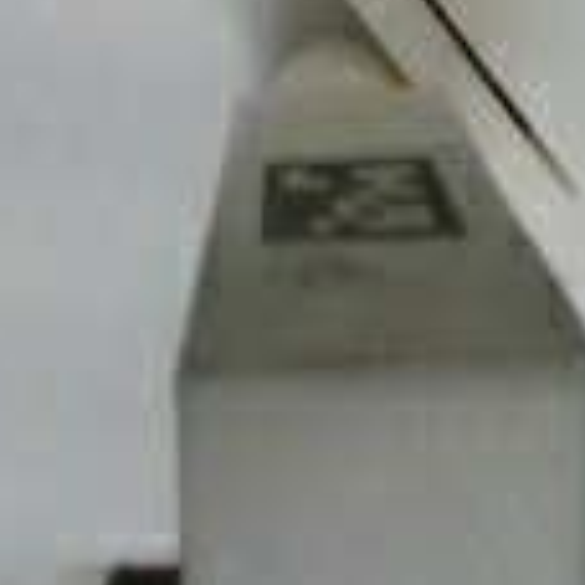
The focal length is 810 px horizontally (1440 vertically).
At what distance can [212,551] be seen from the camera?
6.5 centimetres

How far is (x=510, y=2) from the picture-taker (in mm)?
118

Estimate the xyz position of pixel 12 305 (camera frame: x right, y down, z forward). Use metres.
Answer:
(-0.052, 0.001, 0.153)

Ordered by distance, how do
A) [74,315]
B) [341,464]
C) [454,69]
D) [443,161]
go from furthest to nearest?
[74,315]
[454,69]
[443,161]
[341,464]

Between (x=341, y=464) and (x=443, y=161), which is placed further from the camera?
(x=443, y=161)

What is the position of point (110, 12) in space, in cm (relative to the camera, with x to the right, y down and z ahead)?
(-3.3, -2.8, 14.4)

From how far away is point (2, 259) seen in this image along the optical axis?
0.498ft

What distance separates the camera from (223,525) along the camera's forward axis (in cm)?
6.4

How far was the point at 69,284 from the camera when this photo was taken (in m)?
0.152

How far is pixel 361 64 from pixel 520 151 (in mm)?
28

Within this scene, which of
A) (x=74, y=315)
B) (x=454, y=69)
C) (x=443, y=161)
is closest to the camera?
(x=443, y=161)

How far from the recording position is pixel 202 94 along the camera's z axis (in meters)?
0.146

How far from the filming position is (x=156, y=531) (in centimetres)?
16.0

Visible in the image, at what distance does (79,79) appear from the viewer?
0.479 feet

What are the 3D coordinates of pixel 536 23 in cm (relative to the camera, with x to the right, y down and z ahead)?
(3.6, -2.2, 11.8)

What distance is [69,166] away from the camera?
0.488 ft

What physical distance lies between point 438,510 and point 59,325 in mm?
106

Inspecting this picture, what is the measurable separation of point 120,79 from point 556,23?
75 mm

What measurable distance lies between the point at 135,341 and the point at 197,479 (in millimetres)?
93

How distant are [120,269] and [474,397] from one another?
3.96 inches

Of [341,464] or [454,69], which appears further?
[454,69]

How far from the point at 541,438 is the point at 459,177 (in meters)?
0.036
